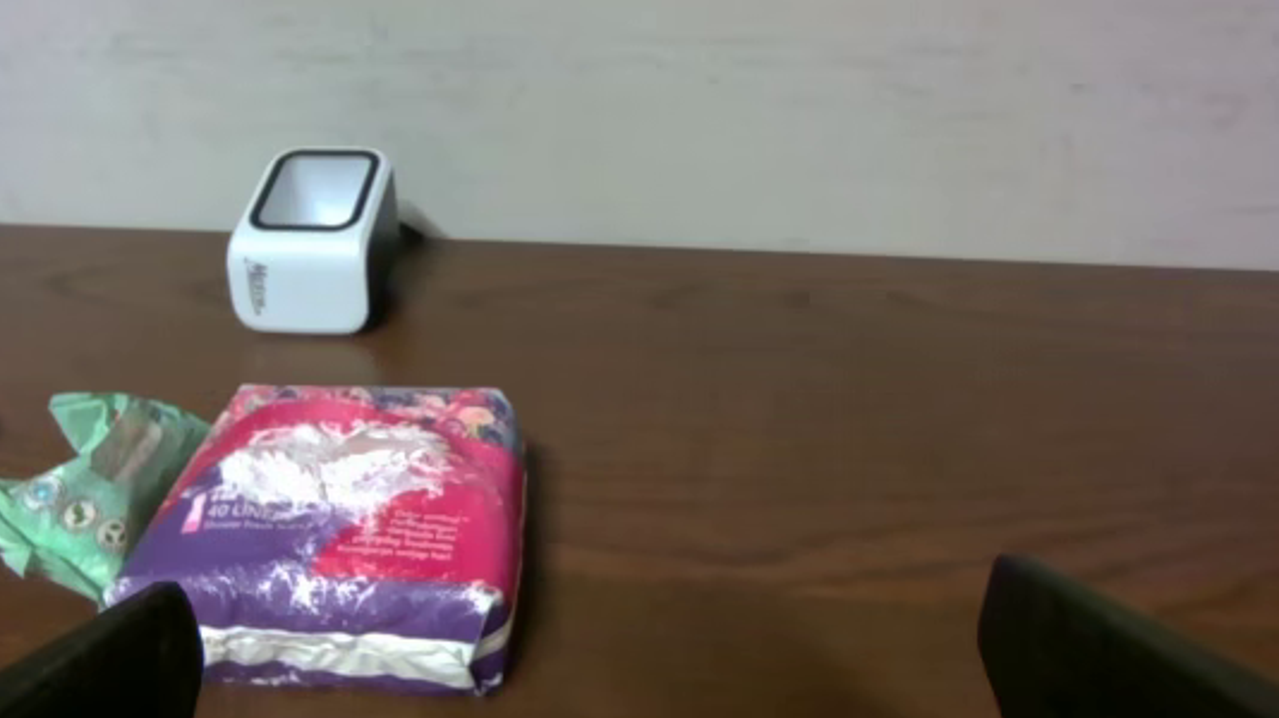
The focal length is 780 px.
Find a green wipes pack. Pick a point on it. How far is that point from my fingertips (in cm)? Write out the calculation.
Where the fingertips would meet: pixel (570, 643), depth ≈ 9.5 cm
Green wipes pack: pixel (61, 520), depth ≈ 29.0 cm
Forward = object depth - fingertip depth = 29.0 - 9.5 = 19.5 cm
Right of the fingertips ≈ -19.2 cm
Down from the fingertips ≈ 2.6 cm
Straight-line distance = sqrt(forward^2 + right^2 + down^2) = sqrt(19.5^2 + (-19.2)^2 + 2.6^2) = 27.5 cm
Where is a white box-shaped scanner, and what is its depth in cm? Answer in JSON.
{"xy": [317, 233], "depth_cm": 47.0}
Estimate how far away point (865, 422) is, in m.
0.411
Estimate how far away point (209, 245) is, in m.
0.618
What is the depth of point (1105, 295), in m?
0.535
